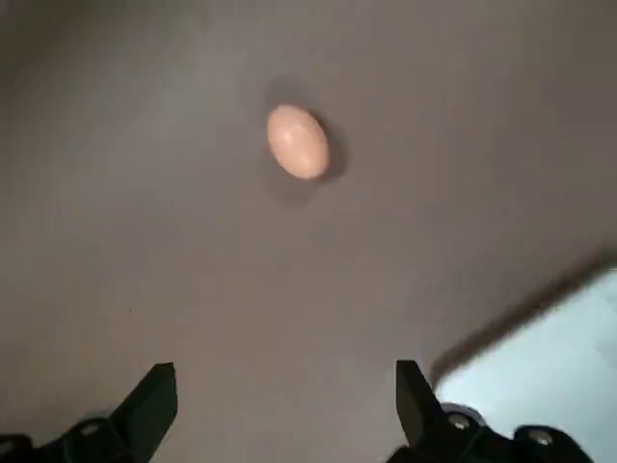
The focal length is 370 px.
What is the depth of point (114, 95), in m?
0.312
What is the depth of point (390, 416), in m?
0.362
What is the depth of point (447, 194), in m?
0.311
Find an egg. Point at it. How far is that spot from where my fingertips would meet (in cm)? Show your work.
Where the fingertips would meet: at (289, 364), depth ≈ 15.6 cm
Egg: at (296, 137), depth ≈ 26.8 cm
Ahead = object depth − fingertip depth = 26.8 − 15.6 = 11.2 cm
Right of the fingertips ≈ -0.1 cm
Down from the fingertips ≈ -12.3 cm
Distance = √(ahead² + right² + down²) = √(11.2² + (-0.1)² + (-12.3)²) = 16.6 cm
